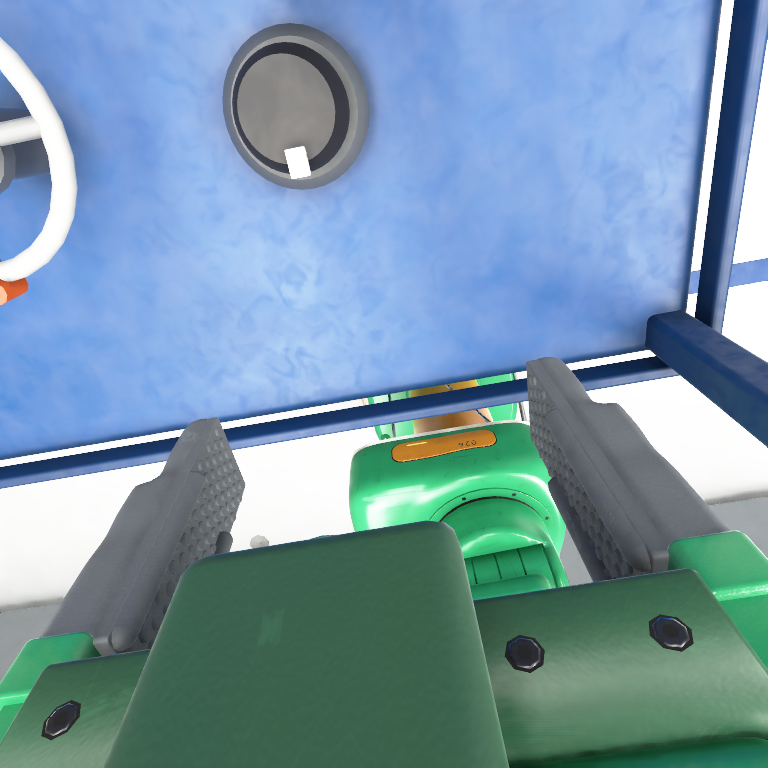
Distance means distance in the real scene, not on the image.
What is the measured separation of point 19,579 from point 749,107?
8.287 ft

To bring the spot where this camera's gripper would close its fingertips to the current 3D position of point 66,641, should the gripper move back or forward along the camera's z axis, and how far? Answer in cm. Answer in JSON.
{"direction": "back", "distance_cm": 7.1}

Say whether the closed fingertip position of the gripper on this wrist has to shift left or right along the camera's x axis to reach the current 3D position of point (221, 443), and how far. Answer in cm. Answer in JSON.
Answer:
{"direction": "left", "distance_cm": 4.8}

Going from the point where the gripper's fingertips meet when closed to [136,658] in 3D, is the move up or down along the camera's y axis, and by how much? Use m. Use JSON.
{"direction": "down", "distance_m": 0.026}

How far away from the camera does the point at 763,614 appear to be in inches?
2.78

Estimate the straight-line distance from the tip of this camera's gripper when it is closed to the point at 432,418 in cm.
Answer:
84.2

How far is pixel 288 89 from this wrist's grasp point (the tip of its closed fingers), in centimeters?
33.7

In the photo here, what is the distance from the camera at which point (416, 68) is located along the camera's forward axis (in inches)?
17.72

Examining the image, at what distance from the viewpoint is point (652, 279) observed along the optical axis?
54.9 cm

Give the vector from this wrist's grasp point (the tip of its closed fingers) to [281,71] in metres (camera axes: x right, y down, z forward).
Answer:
(-0.076, -0.250, 0.220)

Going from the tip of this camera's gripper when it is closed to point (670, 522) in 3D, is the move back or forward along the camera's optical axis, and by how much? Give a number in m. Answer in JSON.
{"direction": "back", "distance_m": 0.072}

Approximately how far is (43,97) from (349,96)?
22.8cm

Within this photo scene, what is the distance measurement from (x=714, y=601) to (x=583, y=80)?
520 millimetres

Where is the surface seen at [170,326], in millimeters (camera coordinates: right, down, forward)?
(-240, -65, 559)

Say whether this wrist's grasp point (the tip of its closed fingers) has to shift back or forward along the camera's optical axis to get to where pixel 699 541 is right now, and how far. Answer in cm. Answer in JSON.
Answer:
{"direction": "back", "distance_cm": 7.7}

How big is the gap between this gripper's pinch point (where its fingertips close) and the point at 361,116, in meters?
0.38

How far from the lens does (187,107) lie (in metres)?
0.46

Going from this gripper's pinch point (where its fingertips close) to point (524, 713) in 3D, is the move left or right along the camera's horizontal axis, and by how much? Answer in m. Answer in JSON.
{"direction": "right", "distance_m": 0.018}

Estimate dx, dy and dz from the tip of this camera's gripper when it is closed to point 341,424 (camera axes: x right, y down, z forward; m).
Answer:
(-0.048, 0.034, 0.429)

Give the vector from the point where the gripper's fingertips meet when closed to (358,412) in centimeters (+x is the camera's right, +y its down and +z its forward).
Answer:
(-2.9, 2.1, 44.0)
